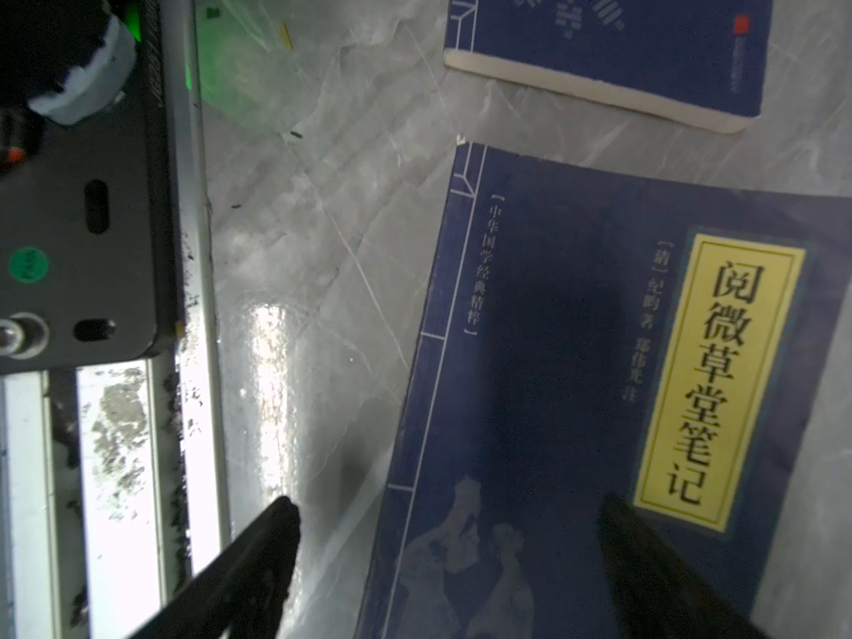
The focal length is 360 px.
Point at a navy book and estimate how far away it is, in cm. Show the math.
Location: (546, 332)
Endpoints: (411, 376), (797, 458)
Size in the image = sqrt((797 - 411)^2 + (458 - 376)^2) = 395 px
True size: about 13.6 cm
Distance = focal length * true size / size in the image = 360 * 13.6 / 395 = 12.4 cm
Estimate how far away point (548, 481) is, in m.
0.13
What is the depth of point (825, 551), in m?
0.16
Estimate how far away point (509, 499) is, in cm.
12.8
